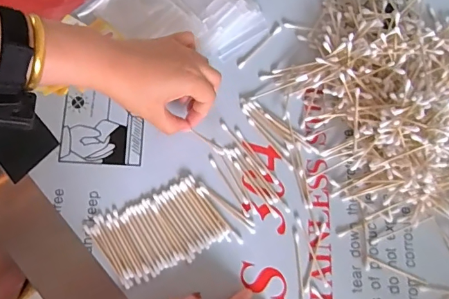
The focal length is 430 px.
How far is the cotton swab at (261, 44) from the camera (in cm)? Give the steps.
Opposite edges: (280, 24), (237, 67)
Real size ~ 7.2 cm
Apparent size = sqrt((280 - 237)**2 + (67 - 24)**2) = 61 px
Distance = focal length * real size / apparent size = 430 * 7.2 / 61 = 50.8 cm
